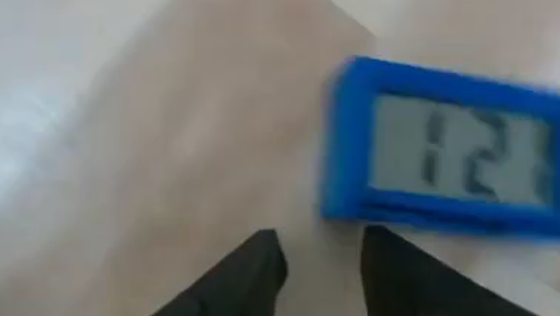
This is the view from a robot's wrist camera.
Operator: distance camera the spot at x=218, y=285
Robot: I'd say 2.9 in.
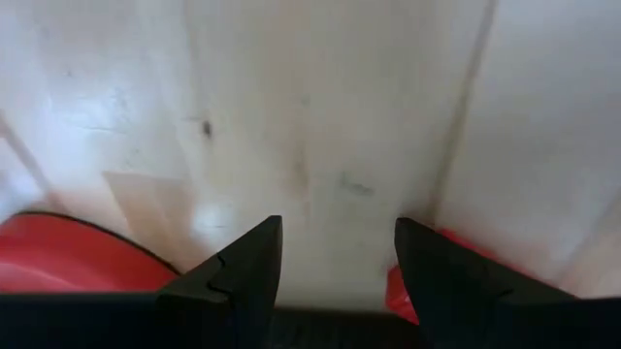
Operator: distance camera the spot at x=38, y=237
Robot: I'd say 6.1 in.
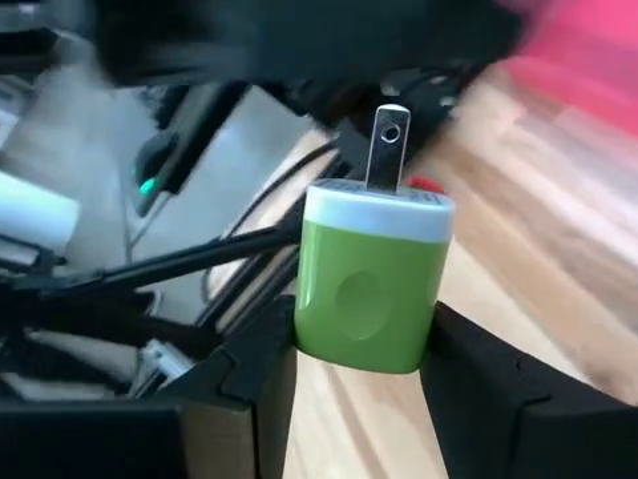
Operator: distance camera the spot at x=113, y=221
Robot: I'd say 132.5 in.
